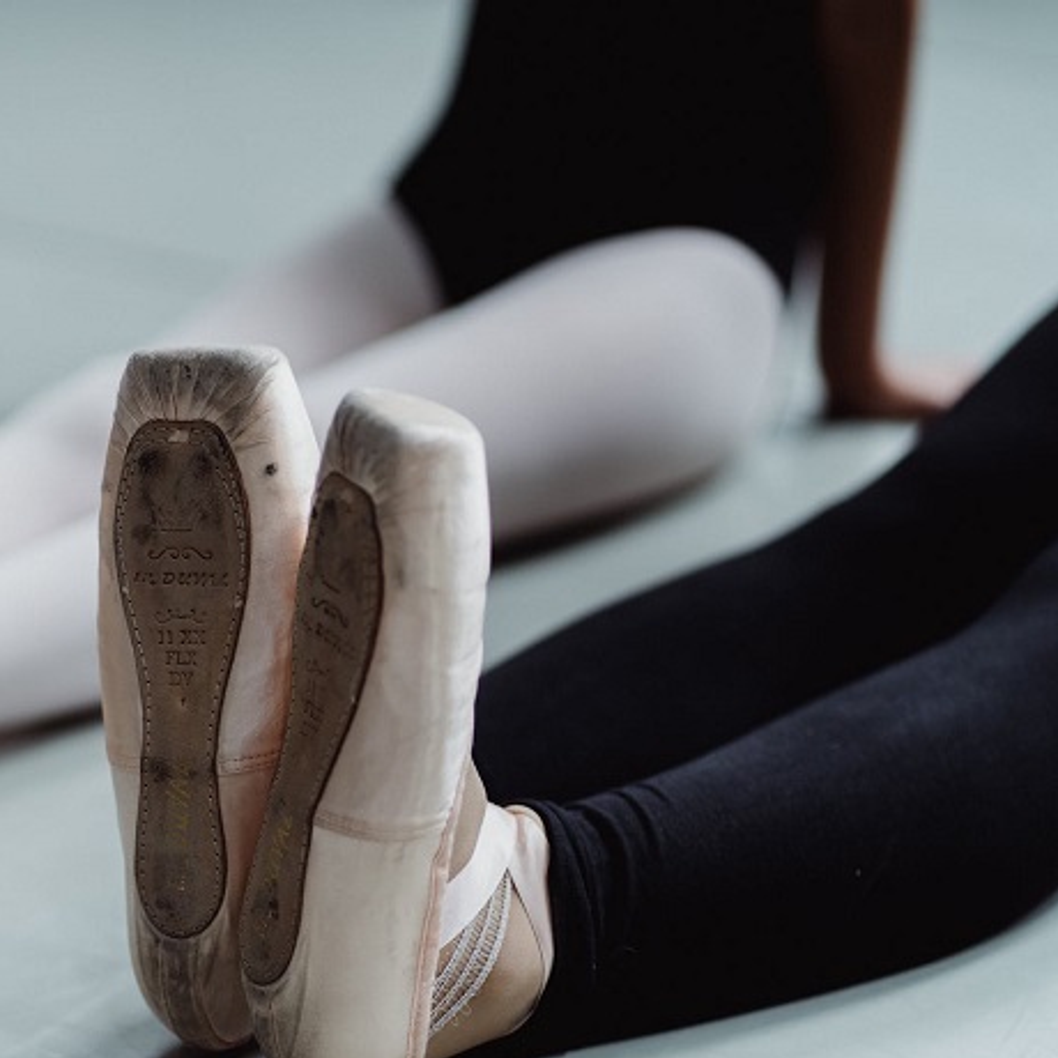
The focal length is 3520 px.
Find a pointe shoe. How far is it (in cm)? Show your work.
Position in the image: (201, 654)
Edge pixels: (187, 1040), (208, 350)
Span in pixels = √((208 − 187)² + (1040 − 350)²) = 690 px
Real span ≈ 23.0 cm
Depth = focal length × real span ÷ span in pixels = 3520 × 23.0 ÷ 690 = 117.3 cm
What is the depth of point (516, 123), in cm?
164.9
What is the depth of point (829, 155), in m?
1.653
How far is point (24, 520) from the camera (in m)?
1.505
